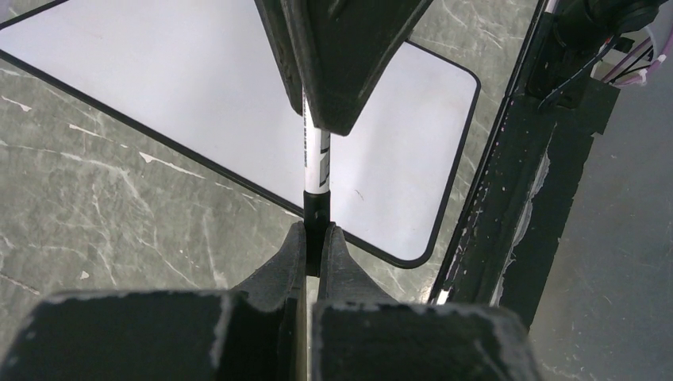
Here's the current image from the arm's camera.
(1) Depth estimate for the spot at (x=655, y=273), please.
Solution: 42 cm
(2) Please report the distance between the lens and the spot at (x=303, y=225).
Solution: 13 cm
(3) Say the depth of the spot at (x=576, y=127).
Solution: 44 cm
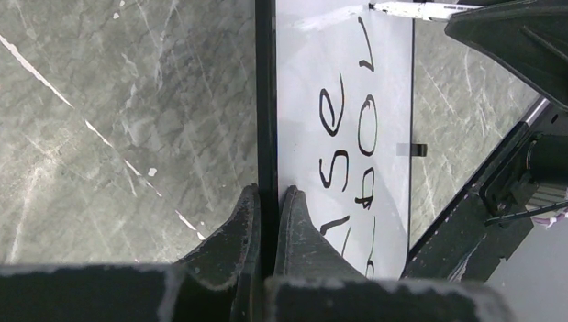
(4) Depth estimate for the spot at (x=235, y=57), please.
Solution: 34 cm
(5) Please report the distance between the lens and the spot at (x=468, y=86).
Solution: 45 cm
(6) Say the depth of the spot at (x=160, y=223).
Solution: 33 cm
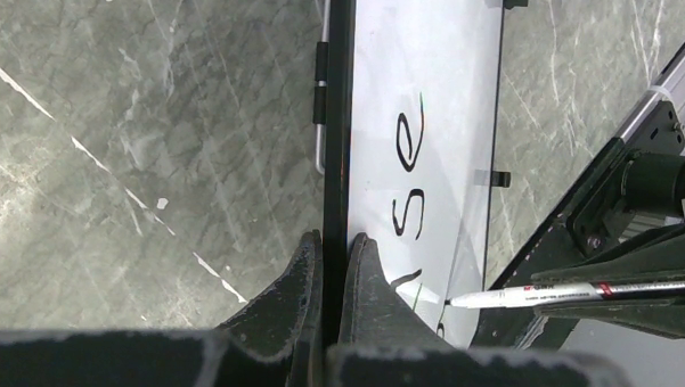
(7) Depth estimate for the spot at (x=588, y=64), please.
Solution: 47 cm
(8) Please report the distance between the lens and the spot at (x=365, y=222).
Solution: 15 cm
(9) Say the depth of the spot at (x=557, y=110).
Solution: 46 cm
